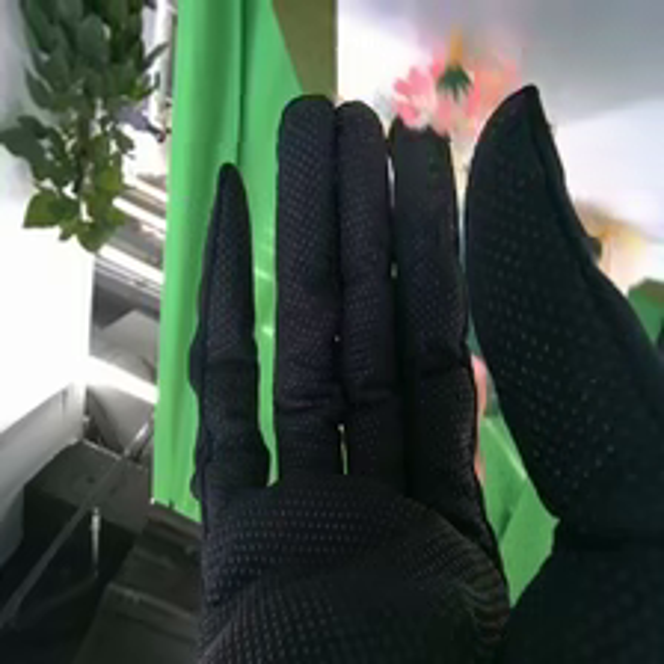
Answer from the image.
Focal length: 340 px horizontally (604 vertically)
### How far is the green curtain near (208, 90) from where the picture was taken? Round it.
111 cm.

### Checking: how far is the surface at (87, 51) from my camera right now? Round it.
242 cm.

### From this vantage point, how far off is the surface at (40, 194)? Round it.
249 cm.

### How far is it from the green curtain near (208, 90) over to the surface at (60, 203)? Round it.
227 cm.

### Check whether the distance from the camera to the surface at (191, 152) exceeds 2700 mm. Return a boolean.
False

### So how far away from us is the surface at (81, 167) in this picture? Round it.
262 cm.

